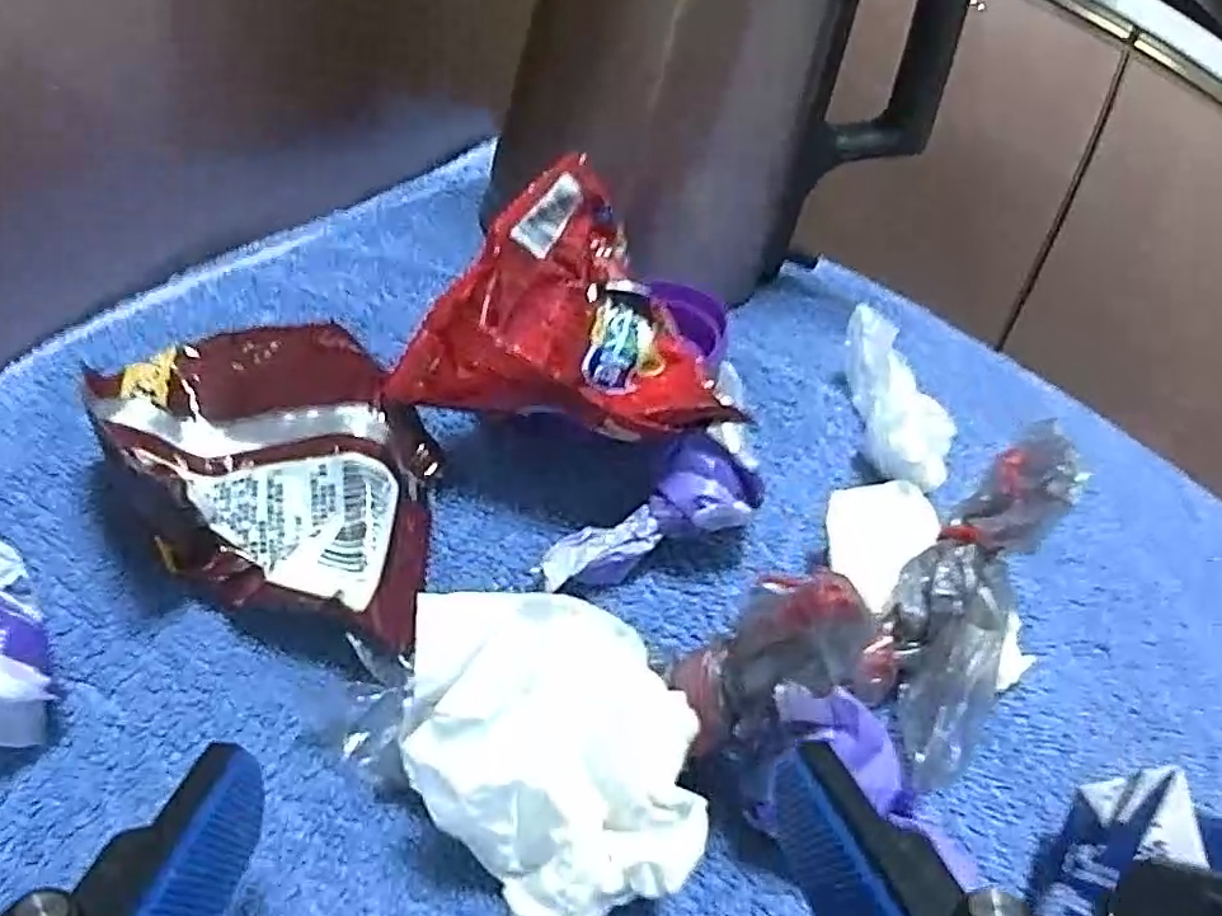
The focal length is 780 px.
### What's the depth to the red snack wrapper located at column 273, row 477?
193 millimeters

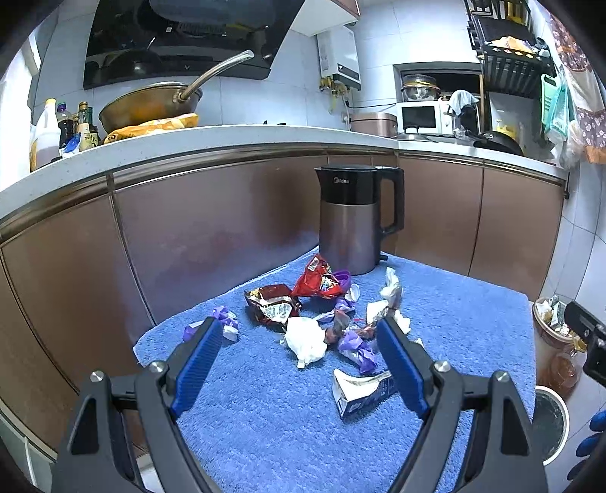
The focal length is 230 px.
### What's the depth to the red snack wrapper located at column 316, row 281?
406 millimeters

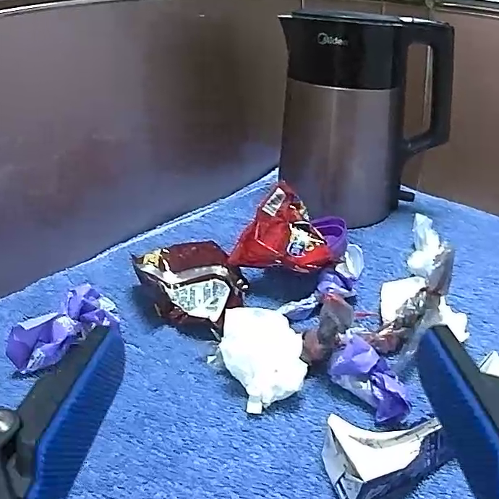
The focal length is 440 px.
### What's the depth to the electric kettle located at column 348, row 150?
481 millimeters

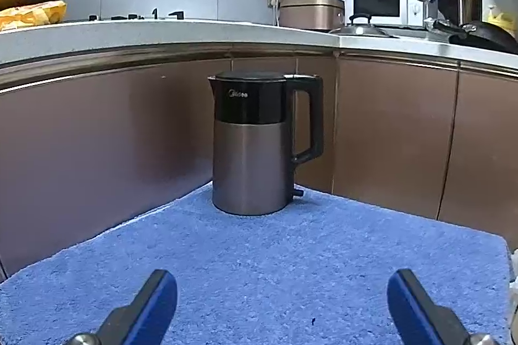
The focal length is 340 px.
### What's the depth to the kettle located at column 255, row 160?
573 millimeters

